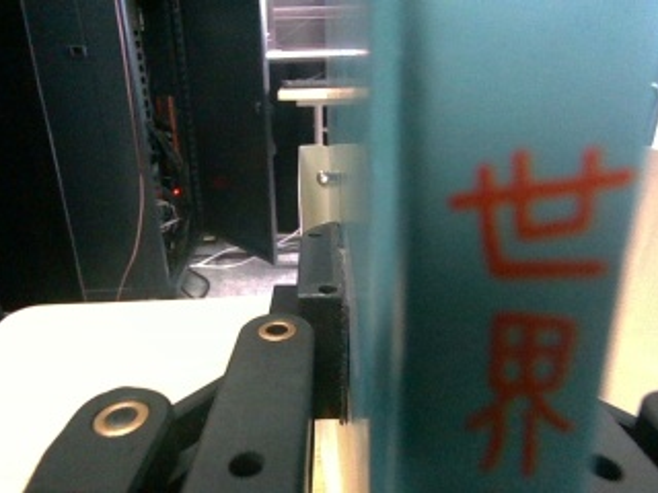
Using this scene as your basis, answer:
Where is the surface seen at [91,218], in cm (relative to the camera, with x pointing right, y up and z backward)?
(-72.2, 8.4, -133.8)

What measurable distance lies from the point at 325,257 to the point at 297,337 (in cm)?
3.5

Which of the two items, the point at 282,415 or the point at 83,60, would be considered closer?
the point at 282,415

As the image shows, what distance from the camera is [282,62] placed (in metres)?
1.583

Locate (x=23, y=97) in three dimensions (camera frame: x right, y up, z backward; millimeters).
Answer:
(-823, 402, -1179)

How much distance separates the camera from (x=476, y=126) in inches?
1.58

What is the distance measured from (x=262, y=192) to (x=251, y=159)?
0.128 meters

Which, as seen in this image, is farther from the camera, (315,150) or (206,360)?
(206,360)

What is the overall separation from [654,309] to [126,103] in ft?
4.334

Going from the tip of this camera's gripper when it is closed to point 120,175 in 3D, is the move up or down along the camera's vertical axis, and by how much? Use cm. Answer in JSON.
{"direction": "up", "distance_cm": 21.8}

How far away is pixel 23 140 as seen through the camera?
121.0cm

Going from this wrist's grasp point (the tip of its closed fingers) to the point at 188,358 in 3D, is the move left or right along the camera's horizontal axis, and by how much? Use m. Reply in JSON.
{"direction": "left", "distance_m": 0.122}

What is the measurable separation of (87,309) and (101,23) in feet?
3.468

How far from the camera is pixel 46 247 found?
4.297ft

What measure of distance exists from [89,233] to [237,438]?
58.33 inches

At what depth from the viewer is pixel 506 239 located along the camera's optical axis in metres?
0.043

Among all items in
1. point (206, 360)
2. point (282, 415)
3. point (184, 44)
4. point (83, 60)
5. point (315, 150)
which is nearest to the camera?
point (282, 415)

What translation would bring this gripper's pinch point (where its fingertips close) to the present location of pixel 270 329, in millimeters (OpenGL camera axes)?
(-19, -8, 28)

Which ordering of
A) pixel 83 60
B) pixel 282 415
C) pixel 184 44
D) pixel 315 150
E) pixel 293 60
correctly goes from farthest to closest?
pixel 184 44 > pixel 293 60 > pixel 83 60 > pixel 315 150 > pixel 282 415

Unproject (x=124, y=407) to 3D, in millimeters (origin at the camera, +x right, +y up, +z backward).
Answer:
(-31, -25, -67)

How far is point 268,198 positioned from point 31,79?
79.0cm

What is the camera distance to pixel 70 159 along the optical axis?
1.281 m

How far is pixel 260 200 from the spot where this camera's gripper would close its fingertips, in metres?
1.607

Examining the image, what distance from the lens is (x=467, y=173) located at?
0.041m

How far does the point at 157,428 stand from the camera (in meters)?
0.063

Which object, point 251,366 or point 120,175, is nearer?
point 251,366

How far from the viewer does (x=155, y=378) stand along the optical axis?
0.337 m
